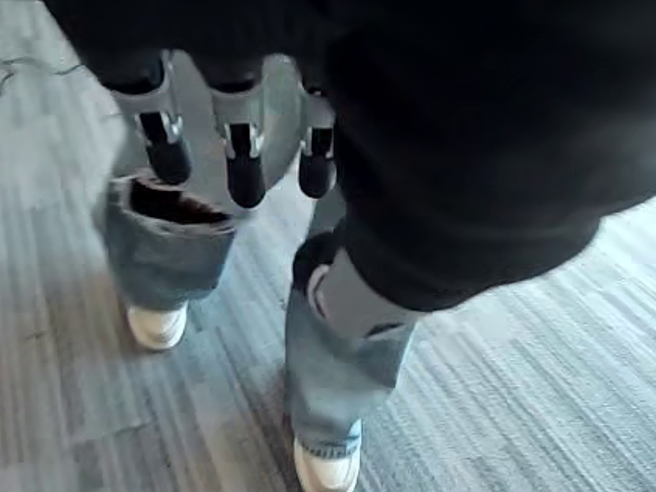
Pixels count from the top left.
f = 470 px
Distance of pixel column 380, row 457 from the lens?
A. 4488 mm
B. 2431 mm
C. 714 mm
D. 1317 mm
C
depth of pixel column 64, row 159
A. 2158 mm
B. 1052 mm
B
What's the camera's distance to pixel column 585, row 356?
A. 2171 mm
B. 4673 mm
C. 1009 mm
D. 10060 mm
C
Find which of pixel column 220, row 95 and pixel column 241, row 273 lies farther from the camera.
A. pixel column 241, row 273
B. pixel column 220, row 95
A
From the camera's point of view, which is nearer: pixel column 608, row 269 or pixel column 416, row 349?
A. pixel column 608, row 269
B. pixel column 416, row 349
B
